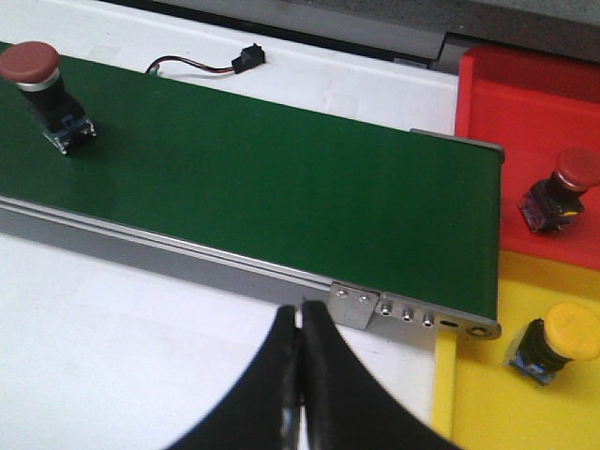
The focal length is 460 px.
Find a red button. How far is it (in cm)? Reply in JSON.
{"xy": [28, 61], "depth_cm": 29.3}
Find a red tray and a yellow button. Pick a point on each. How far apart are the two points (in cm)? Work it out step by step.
Red tray: at (532, 103), depth: about 51.2 cm
Yellow button: at (572, 325), depth: about 29.5 cm
Offset across the image: about 21.0 cm
Depth offset = 51.2 - 29.5 = 21.7 cm
Straight-line distance = sqrt(offset across the image^2 + depth offset^2) = sqrt(21.0^2 + 21.7^2) = 30.2 cm
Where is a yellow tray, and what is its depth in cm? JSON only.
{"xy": [494, 408], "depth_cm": 33.6}
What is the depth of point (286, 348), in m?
0.089
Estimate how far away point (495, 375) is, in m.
0.349
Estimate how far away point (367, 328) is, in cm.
36.7
